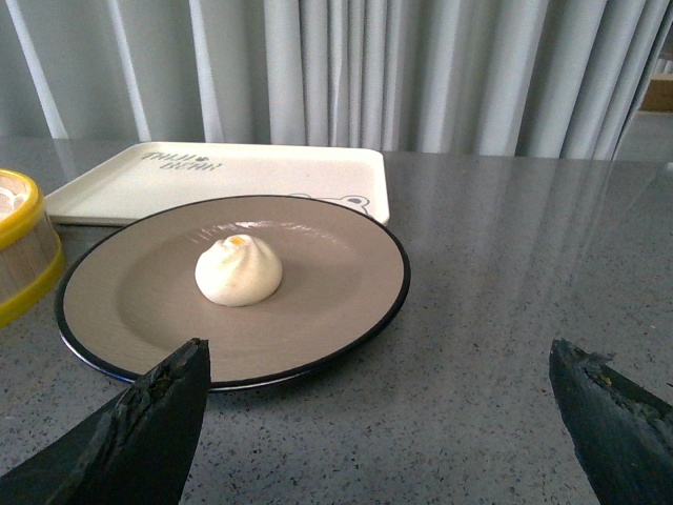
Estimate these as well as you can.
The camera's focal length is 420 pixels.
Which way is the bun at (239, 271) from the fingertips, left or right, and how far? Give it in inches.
Should be 2.8in left.
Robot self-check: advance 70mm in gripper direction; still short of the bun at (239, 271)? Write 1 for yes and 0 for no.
1
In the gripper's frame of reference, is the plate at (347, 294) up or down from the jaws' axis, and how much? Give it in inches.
The gripper should go 3.7in down.
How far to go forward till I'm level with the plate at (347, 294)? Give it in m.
Roughly 0.160m.
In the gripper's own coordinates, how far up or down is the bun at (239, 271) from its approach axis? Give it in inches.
Go 2.9in down.
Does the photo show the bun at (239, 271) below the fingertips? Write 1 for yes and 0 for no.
0.
